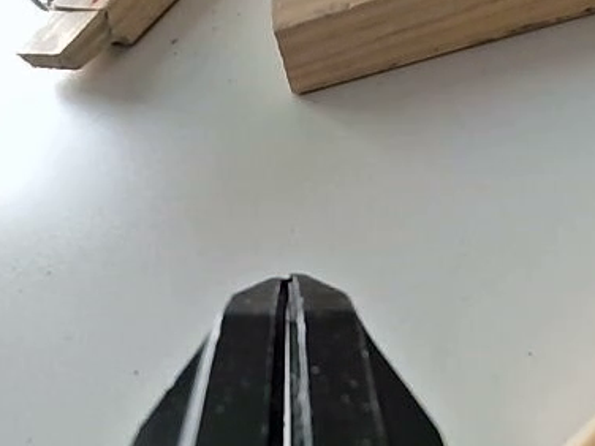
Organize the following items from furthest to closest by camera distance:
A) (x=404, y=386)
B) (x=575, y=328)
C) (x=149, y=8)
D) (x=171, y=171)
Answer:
(x=149, y=8)
(x=171, y=171)
(x=575, y=328)
(x=404, y=386)

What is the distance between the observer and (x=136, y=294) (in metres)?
0.140

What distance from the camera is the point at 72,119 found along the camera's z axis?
19.6 cm

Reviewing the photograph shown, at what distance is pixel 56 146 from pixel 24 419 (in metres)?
0.107

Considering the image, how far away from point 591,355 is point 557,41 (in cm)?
9.7

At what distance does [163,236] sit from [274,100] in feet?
0.203

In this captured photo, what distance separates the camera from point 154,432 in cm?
6.1

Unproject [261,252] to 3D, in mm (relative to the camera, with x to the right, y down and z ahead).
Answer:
(-10, 9, 137)

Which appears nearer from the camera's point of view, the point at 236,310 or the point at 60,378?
the point at 236,310

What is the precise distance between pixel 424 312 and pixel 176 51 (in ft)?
0.499

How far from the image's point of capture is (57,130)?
19.4cm

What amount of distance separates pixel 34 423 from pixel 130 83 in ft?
0.439

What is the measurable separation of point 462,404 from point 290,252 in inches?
2.31

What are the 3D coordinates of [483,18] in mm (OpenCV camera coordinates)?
(56, -62, 152)

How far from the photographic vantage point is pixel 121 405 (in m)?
0.121

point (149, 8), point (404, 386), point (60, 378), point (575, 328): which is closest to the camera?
point (404, 386)

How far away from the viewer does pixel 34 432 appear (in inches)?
4.82

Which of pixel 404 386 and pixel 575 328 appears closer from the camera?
pixel 404 386

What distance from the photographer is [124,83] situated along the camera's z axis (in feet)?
0.659

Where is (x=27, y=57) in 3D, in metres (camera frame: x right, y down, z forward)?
(-0.114, -0.070, 0.208)

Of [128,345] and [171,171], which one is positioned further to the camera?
[171,171]

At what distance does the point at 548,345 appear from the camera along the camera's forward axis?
0.104 meters

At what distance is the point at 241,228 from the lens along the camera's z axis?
14.4 cm
